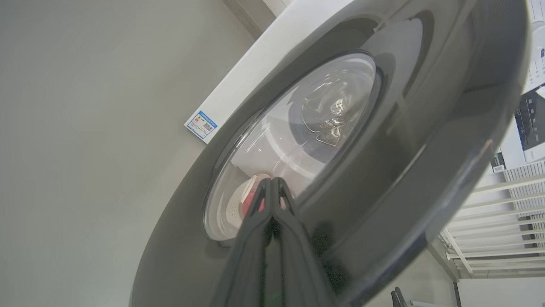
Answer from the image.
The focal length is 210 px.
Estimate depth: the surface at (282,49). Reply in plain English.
The surface at (282,49) sits about 40.5 cm away.
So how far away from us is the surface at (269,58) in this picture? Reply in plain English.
I'd say 42.3 cm.
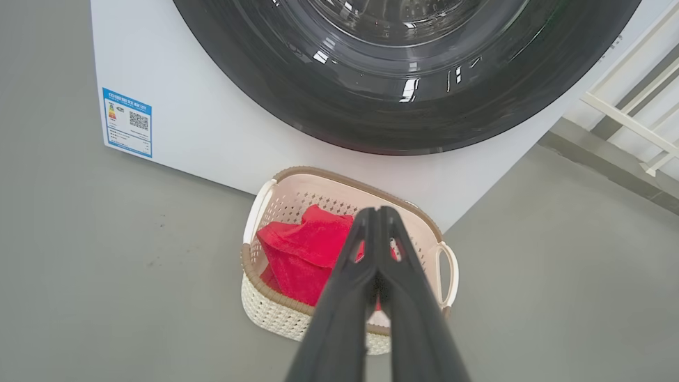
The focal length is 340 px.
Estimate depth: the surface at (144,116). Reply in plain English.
The surface at (144,116) sits about 49.2 cm away.
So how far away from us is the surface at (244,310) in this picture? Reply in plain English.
I'd say 48.3 cm.
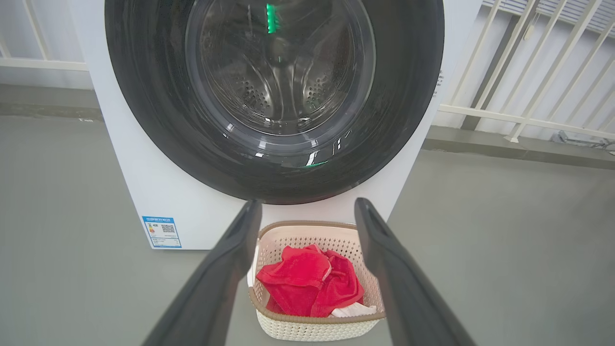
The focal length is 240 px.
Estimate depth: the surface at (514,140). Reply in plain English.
The surface at (514,140) sits about 145.8 cm away.
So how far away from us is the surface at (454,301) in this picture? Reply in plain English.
I'd say 55.5 cm.
